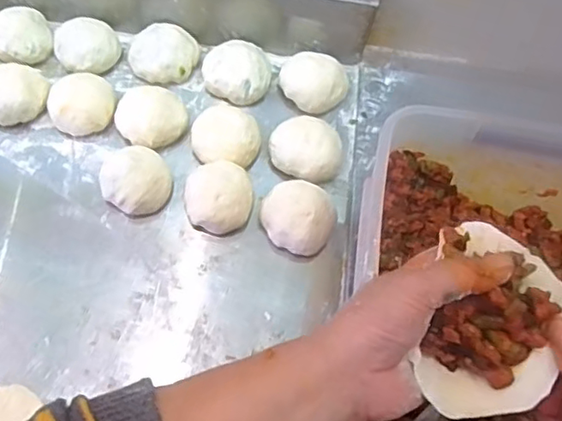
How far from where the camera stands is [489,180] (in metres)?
0.58

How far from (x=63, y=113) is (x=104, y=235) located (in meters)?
0.15

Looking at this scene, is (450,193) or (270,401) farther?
(450,193)

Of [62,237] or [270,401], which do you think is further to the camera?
[62,237]

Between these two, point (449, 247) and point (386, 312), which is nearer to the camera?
point (386, 312)

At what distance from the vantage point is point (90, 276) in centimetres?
56.6

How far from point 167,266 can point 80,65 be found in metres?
0.27

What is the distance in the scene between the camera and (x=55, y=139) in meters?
0.64

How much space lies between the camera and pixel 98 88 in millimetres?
631

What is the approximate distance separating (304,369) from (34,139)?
1.536ft

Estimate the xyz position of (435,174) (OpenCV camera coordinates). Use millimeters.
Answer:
(141, -33, 558)

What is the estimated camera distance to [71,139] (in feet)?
2.09

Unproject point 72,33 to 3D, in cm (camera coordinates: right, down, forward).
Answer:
(-25.1, -21.3, 67.4)

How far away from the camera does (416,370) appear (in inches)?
13.59

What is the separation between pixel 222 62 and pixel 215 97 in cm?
4.4

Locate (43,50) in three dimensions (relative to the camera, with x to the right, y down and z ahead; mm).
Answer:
(-286, -193, 671)

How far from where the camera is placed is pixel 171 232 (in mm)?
599

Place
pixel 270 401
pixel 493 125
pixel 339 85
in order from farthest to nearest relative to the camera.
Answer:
pixel 339 85
pixel 493 125
pixel 270 401

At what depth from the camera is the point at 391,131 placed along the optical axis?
1.601ft

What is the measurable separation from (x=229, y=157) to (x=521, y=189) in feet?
0.95

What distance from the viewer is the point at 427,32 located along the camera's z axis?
735mm

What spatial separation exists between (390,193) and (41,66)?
1.466 ft

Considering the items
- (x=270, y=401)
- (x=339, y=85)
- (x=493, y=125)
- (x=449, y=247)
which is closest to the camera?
(x=270, y=401)
